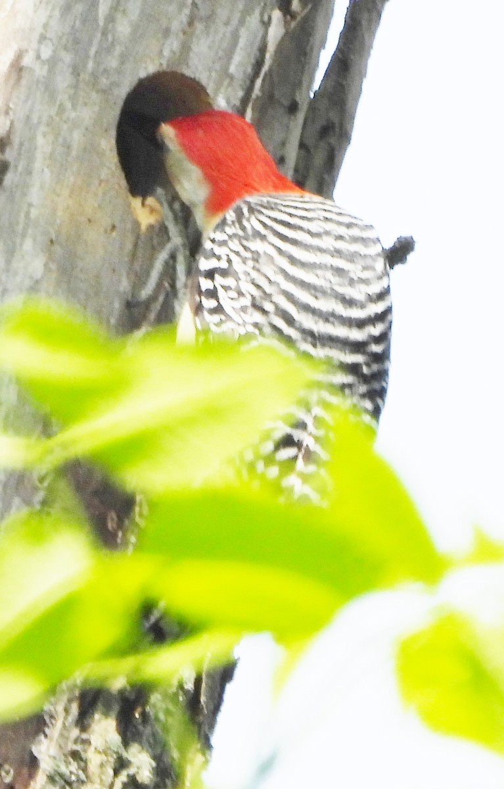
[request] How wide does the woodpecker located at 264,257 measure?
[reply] 6.6 cm
